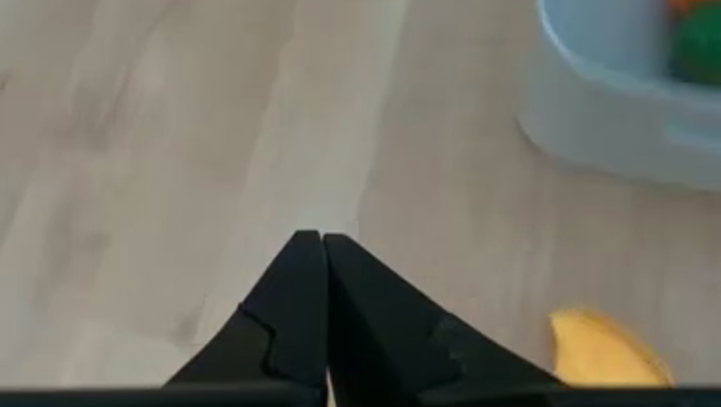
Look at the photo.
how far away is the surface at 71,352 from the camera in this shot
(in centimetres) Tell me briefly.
Maybe 22.9 centimetres.

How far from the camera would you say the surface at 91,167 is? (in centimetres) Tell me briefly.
About 24.9 centimetres.

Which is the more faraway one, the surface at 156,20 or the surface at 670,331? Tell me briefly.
The surface at 156,20 is further.

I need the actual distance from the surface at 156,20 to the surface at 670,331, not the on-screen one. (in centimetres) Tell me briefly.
~23.3 centimetres

